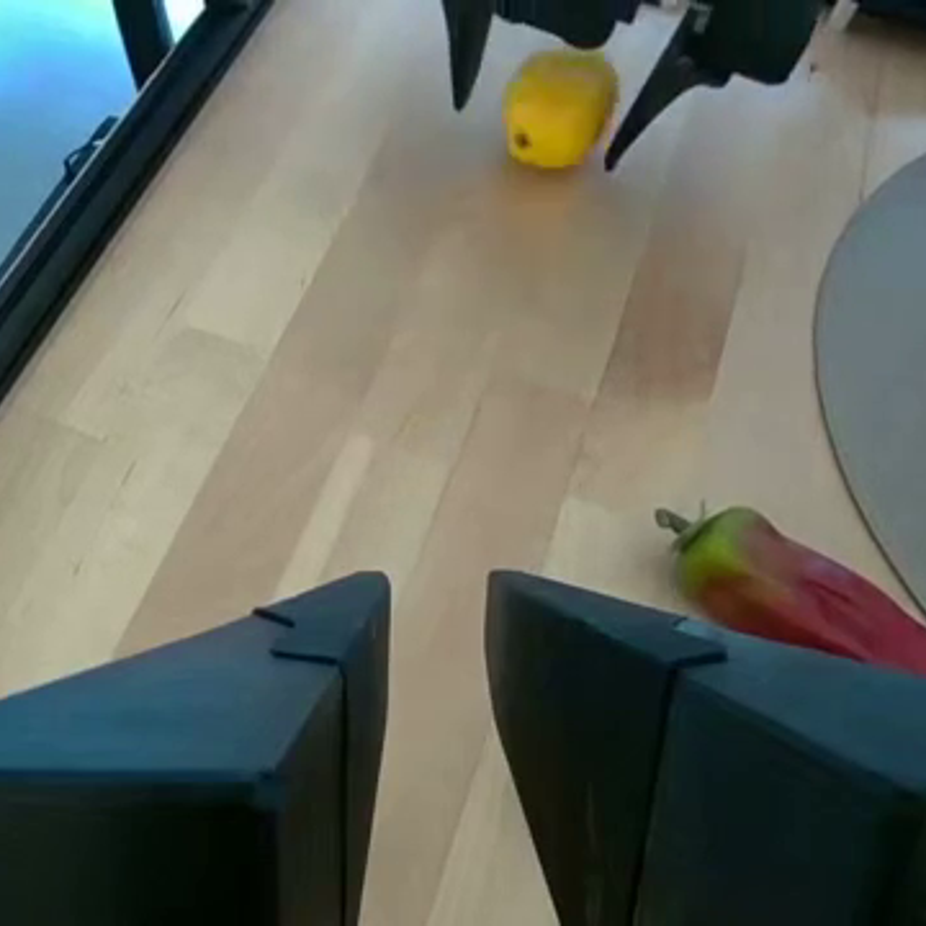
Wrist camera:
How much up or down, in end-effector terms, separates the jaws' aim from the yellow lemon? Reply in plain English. The gripper-frame vertical offset from the gripper line to the yellow lemon comes out to 3.7 in up.
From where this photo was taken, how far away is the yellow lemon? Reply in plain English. Measured from the camera, the yellow lemon is 15.6 in away.
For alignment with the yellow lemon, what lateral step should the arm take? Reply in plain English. In the left-right direction, the yellow lemon is displaced from the claw by 3.4 in to the right.
